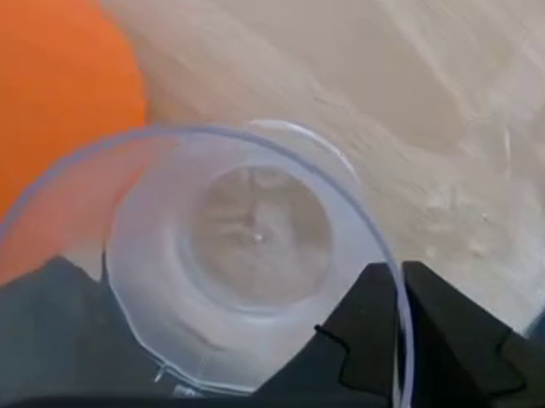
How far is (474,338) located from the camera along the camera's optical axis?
69 millimetres

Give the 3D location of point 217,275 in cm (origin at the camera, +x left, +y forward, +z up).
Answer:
(1.5, 16.2, -2.1)

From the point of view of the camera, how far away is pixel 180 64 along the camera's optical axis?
170 millimetres

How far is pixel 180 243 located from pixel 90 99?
46 mm

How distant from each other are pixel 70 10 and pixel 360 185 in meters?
0.095

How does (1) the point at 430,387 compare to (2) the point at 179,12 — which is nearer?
(1) the point at 430,387

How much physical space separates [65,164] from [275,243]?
0.066 metres

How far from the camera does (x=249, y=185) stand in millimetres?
158

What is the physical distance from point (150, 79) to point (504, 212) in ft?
0.395

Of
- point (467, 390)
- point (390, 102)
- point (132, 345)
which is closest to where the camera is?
point (467, 390)

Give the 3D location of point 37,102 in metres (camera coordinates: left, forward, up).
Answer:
(0.043, 0.105, 0.019)

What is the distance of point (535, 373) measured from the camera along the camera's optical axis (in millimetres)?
59

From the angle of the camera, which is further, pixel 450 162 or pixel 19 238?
pixel 450 162

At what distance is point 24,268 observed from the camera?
4.71 inches

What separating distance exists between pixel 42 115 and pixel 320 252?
0.082 m

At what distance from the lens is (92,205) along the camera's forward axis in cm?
13.2

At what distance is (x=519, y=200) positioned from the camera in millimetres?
167

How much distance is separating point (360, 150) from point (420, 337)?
0.097 meters

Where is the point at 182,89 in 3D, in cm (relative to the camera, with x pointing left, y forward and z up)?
(2.7, 17.2, 3.6)

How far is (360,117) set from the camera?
16.8cm

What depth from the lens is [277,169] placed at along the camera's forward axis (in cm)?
15.6

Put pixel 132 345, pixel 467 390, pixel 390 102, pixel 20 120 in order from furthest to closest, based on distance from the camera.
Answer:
pixel 390 102 > pixel 132 345 > pixel 20 120 > pixel 467 390
